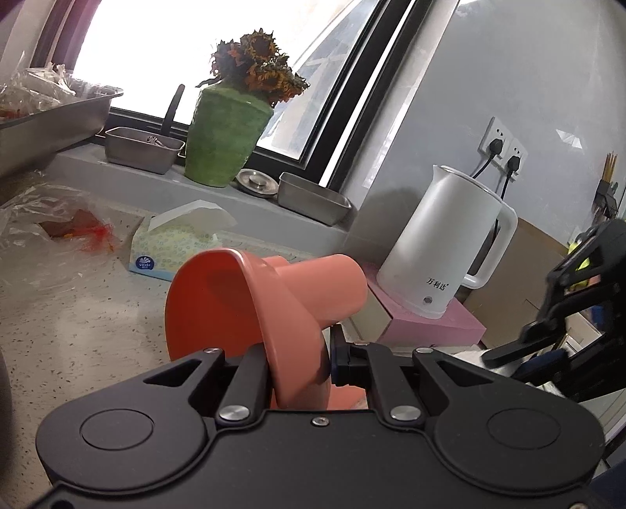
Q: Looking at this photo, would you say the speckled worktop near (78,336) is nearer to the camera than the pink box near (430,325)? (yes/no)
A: Yes
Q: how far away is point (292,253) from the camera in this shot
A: 49.6 cm
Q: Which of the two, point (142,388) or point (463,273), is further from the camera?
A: Point (463,273)
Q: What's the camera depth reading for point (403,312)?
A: 40.3 cm
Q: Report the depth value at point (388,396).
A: 6.5 cm
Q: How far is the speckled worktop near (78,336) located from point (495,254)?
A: 59.2 cm
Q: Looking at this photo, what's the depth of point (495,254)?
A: 43.8 cm
